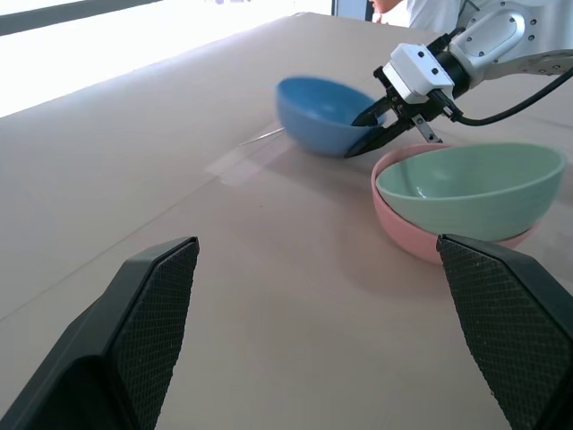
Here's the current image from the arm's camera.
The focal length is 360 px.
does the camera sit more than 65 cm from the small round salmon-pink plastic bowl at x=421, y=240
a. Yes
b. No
b. No
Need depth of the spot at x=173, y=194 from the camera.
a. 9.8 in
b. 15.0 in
b. 15.0 in
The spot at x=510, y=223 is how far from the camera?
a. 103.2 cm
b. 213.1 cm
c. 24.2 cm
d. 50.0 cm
c. 24.2 cm
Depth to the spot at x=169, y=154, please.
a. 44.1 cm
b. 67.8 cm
a. 44.1 cm
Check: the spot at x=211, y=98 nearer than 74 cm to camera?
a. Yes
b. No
a. Yes
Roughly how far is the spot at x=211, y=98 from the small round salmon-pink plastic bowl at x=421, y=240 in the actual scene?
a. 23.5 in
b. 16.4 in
b. 16.4 in
